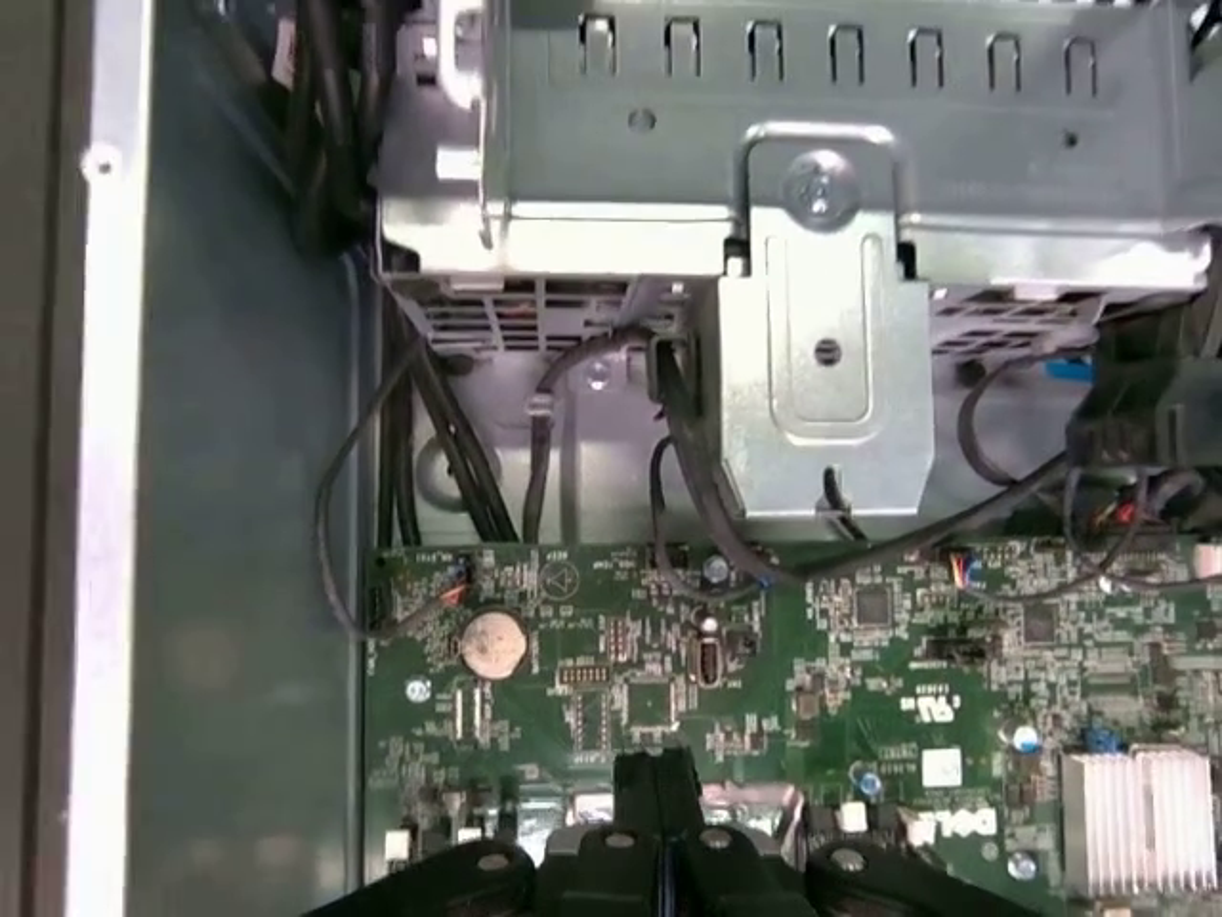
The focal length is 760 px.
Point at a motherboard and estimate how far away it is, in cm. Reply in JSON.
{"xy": [884, 705], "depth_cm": 25.2}
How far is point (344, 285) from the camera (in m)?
0.23
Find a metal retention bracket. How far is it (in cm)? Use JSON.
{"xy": [821, 367], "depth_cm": 17.0}
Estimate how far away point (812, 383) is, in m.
0.17
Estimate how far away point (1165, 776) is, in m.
0.25
